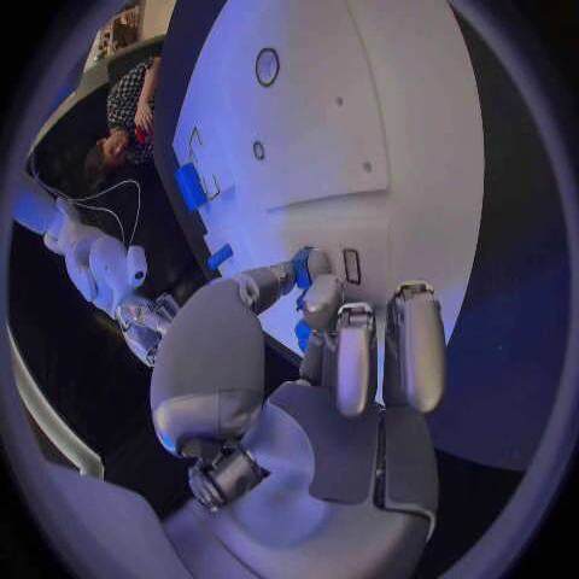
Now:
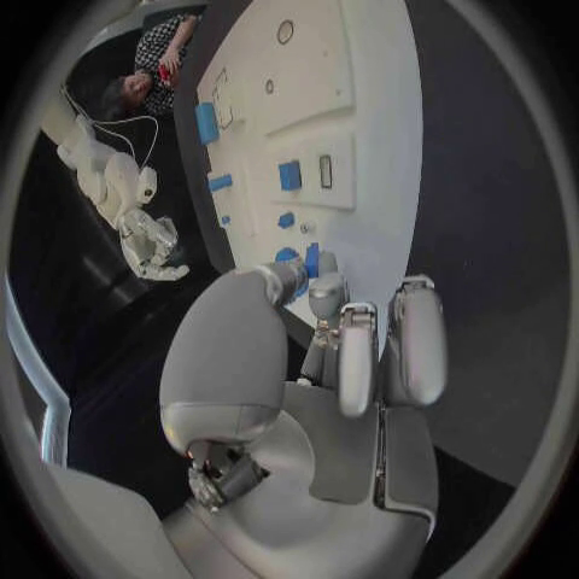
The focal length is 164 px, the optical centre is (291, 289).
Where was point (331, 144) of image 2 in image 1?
[358, 236]
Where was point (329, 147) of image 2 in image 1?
[356, 240]
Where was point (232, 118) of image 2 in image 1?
[218, 189]
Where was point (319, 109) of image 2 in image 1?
[338, 189]
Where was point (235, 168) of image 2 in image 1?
[235, 241]
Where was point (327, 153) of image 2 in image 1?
[353, 247]
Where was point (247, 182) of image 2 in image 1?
[252, 256]
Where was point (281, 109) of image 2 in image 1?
[282, 183]
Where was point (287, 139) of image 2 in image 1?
[295, 219]
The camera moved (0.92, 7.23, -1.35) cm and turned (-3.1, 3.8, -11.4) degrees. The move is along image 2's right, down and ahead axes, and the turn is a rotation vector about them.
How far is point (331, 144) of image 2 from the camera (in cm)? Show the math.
Match in image 1: (358, 236)
Lens distortion: too large to triangulate
Depth by eye ≈ 11.4 cm
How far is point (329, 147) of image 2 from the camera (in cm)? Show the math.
Match in image 1: (356, 240)
Lens distortion: too large to triangulate
Depth by eye ≈ 11.6 cm
